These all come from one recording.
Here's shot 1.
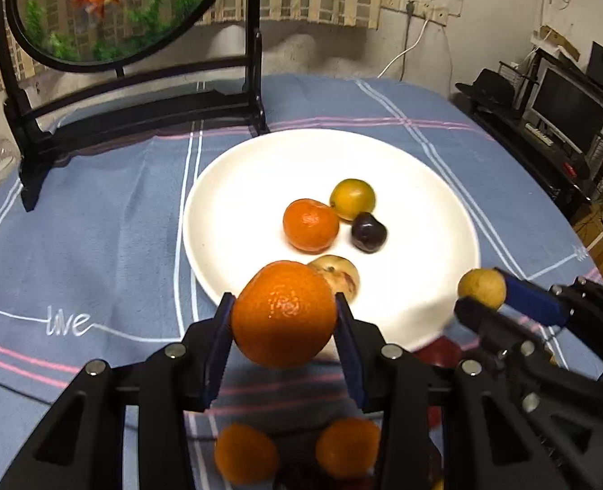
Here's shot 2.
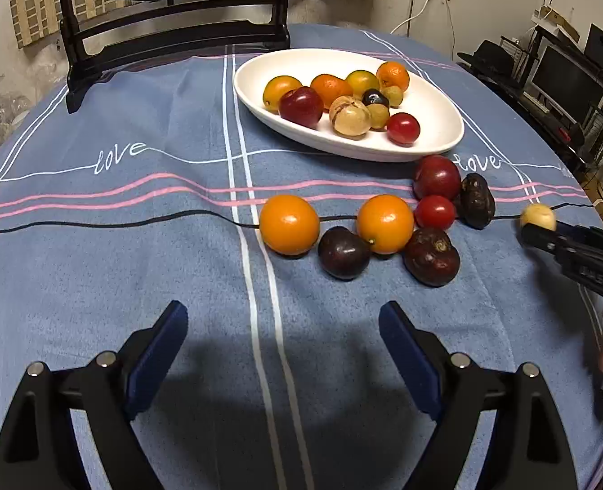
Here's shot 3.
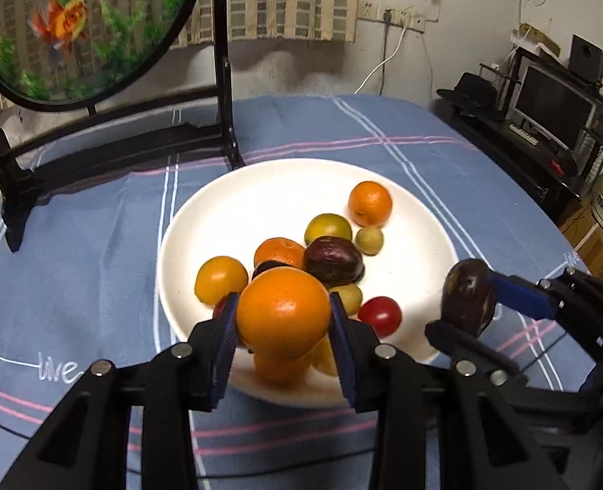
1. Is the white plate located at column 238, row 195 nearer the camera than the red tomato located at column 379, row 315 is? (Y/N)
N
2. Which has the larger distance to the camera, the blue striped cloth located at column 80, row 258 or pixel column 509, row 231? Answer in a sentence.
Of the blue striped cloth located at column 80, row 258 and pixel column 509, row 231, the one with the larger depth is pixel column 509, row 231.
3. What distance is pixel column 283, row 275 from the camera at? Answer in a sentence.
From the viewpoint of this photo, pixel column 283, row 275 is 10.6 cm away.
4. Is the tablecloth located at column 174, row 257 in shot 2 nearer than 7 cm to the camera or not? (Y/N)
N
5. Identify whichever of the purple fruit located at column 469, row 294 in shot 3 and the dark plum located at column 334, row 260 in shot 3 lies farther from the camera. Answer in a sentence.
When the purple fruit located at column 469, row 294 in shot 3 and the dark plum located at column 334, row 260 in shot 3 are compared by camera distance, the farther is the dark plum.
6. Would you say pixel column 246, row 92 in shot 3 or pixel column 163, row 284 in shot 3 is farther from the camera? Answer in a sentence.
Of the two, pixel column 246, row 92 in shot 3 and pixel column 163, row 284 in shot 3, the farther is pixel column 246, row 92 in shot 3.
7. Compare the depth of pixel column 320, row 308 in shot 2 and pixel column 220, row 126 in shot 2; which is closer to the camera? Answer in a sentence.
Looking at pixel column 320, row 308 in shot 2 and pixel column 220, row 126 in shot 2, what sits nearer the lens is pixel column 320, row 308 in shot 2.
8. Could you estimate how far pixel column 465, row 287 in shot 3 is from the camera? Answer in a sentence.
From where the picture was taken, pixel column 465, row 287 in shot 3 is about 11.3 cm away.
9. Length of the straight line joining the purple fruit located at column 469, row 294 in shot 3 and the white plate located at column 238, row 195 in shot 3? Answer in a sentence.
Measured point to point, the purple fruit located at column 469, row 294 in shot 3 and the white plate located at column 238, row 195 in shot 3 are 23.2 cm apart.
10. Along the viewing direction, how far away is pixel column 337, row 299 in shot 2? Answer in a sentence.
From the look of it, pixel column 337, row 299 in shot 2 is 16.1 cm from the camera.
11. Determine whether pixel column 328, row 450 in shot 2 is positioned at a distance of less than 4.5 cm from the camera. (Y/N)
N
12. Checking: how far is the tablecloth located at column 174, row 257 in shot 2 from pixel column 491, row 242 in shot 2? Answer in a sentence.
Measured point to point, the tablecloth located at column 174, row 257 in shot 2 and pixel column 491, row 242 in shot 2 are 24.5 cm apart.
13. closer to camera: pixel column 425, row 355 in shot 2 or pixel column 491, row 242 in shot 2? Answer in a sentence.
Of pixel column 425, row 355 in shot 2 and pixel column 491, row 242 in shot 2, nearest the camera position is pixel column 425, row 355 in shot 2.
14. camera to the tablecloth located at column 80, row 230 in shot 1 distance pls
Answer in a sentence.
The tablecloth located at column 80, row 230 in shot 1 has a depth from the camera of 21.5 cm.
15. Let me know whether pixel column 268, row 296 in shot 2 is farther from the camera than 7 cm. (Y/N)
Y
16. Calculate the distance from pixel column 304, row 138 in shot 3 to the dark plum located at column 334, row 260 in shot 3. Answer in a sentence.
Going straight from pixel column 304, row 138 in shot 3 to the dark plum located at column 334, row 260 in shot 3 covers 26.3 cm.
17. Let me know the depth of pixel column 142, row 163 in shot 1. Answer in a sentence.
From the lens, pixel column 142, row 163 in shot 1 is about 28.7 cm away.
